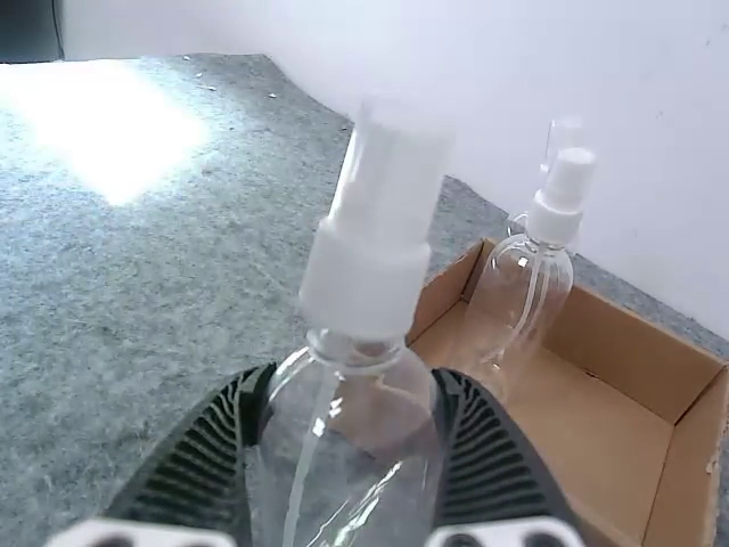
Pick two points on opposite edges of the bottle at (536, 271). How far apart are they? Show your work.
Real span ≈ 4.1 cm
Edge pixels: (496, 248), (570, 290)
Apparent span = √((570 − 496)² + (290 − 248)²) = 85 px
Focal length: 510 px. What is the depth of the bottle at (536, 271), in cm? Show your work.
Depth = focal length × real span ÷ apparent span = 510 × 4.1 ÷ 85 = 24.6 cm
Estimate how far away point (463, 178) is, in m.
0.534
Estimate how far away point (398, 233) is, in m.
0.085
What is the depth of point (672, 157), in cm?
40.0
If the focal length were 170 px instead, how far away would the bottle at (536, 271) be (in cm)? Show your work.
Depth = focal length × real span ÷ apparent span = 170 × 4.1 ÷ 85 = 8.2 cm
